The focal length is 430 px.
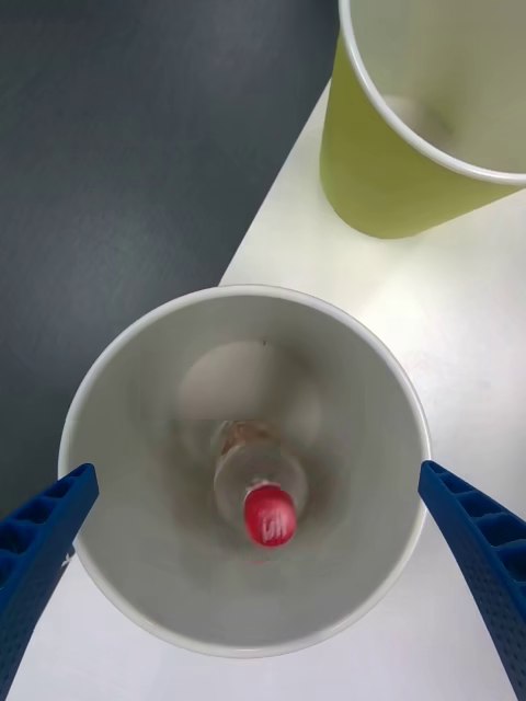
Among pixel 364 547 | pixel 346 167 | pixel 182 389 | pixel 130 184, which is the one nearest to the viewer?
pixel 364 547

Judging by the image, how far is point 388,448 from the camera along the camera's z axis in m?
0.283

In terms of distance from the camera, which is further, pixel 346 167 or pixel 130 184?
pixel 130 184

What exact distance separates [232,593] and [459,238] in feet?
1.373

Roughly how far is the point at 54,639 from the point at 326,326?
453 mm

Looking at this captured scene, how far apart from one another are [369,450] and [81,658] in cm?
39.9

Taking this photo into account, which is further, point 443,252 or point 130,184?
point 130,184

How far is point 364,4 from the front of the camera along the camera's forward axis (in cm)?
28.6

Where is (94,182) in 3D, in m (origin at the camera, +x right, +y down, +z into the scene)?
(-0.464, -0.475, 1.191)

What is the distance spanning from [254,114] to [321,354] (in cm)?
104.0

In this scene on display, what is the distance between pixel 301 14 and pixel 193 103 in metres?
0.380

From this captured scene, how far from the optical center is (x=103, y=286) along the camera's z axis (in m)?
1.190

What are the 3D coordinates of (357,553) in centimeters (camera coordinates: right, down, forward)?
(6.2, 13.0, 27.7)

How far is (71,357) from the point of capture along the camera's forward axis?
1194 mm

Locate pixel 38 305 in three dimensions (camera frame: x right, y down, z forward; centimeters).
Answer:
(-62.1, -13.4, 119.4)

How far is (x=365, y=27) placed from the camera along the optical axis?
0.315m

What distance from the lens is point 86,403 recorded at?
0.237 m

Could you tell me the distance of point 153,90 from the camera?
118.6 centimetres

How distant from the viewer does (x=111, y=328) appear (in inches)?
46.88

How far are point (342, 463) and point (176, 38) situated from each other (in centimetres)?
130.3

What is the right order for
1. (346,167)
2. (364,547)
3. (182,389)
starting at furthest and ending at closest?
(182,389) → (346,167) → (364,547)

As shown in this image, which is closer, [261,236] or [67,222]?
[261,236]

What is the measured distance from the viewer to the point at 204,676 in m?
0.461
